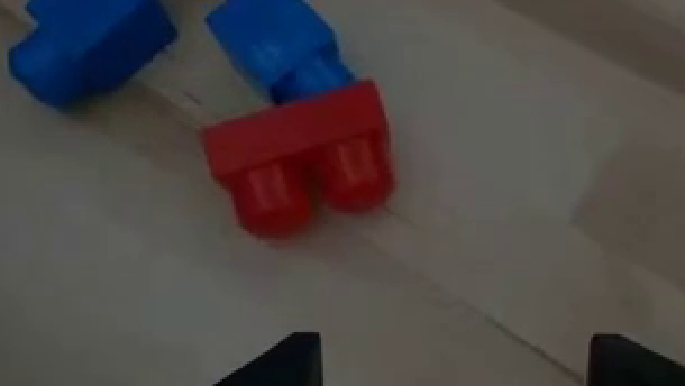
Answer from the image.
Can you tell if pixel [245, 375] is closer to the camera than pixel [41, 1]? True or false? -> true
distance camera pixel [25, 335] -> about 27.9 cm
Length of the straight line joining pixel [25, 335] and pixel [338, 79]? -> about 15.1 cm
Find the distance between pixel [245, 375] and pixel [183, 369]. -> about 19.1 cm
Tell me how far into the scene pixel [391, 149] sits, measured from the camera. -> about 28.4 cm
